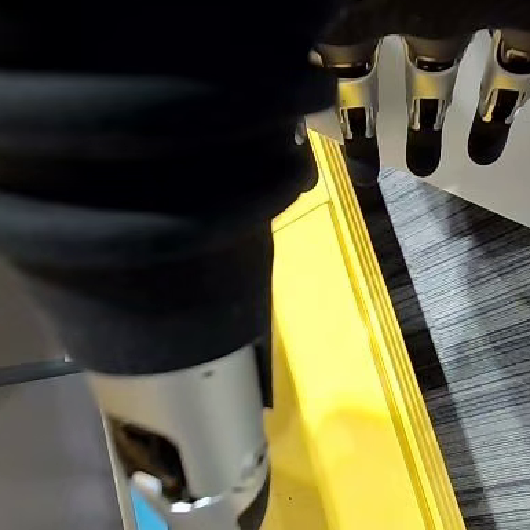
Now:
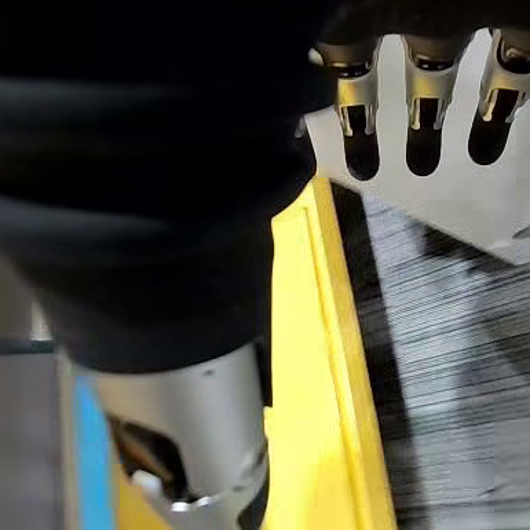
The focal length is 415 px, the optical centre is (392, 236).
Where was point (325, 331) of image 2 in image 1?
[365, 327]
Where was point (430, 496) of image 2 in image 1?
[485, 477]
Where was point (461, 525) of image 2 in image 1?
[521, 503]
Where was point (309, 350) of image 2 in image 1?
[350, 348]
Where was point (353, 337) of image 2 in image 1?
[393, 330]
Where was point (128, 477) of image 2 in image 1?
on the gripper
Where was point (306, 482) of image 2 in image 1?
[364, 481]
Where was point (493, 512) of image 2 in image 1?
out of view
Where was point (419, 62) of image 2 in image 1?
on the gripper
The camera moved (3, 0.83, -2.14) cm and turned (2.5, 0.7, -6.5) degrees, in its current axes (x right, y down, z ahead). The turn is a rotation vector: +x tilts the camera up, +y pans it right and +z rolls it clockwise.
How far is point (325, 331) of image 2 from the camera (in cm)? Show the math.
Same point in image 1: (365, 327)
Lens distortion: small
With the camera's turn undone = (365, 327) rotated by (-2.5, -0.7, 6.5) degrees = (348, 342)
Disparity in x = 348 - 325 = 23 px
Pixels from centre = 348 - 392 = -44 px
Depth = (focal length · move right - pixels from centre · move ahead) / disparity = (415 · 3 - (-44) · (-2.14)) / 23 = (1245 - 94.16) / 23 = 1150.84 / 23 = 50.0 cm
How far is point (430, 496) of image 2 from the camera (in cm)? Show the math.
Same point in image 1: (485, 477)
Lens distortion: small
With the camera's turn undone = (485, 477) rotated by (-2.5, -0.7, 6.5) degrees = (453, 510)
Disparity in x = 453 - 430 = 23 px
Pixels from centre = 453 - 392 = 61 px
Depth = (focal length · move right - pixels from centre · move ahead) / disparity = (415 · 3 - 61 · (-2.14)) / 23 = (1245 - (-130.54)) / 23 = 1375.54 / 23 = 59.8 cm
